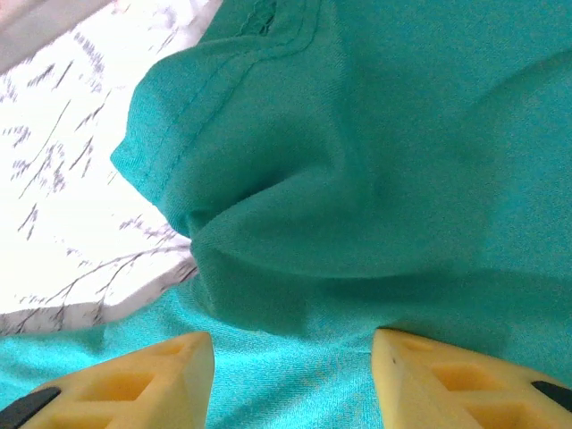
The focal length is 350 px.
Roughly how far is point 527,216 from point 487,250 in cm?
1.2

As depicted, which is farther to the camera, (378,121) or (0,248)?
(0,248)

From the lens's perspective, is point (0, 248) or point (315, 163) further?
point (0, 248)

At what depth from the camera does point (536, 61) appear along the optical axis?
8.0 cm

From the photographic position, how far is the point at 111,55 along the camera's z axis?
12.4 cm

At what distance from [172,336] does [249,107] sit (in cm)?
7.6

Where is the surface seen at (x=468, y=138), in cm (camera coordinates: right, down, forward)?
(4.4, -1.8, 8.4)

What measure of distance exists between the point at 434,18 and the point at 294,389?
4.21 inches

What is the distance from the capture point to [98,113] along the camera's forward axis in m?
0.128

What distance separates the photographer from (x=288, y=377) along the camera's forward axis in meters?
0.103

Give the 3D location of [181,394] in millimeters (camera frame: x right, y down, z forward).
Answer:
(-21, 36, 69)

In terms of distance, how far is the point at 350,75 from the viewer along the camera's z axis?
90 millimetres

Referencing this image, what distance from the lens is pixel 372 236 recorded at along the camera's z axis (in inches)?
3.55

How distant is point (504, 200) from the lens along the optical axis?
0.083m

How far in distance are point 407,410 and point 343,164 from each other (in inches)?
2.23

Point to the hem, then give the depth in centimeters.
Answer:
(198, 101), 10.0 centimeters

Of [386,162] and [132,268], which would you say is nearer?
[386,162]

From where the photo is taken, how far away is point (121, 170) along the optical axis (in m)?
0.114
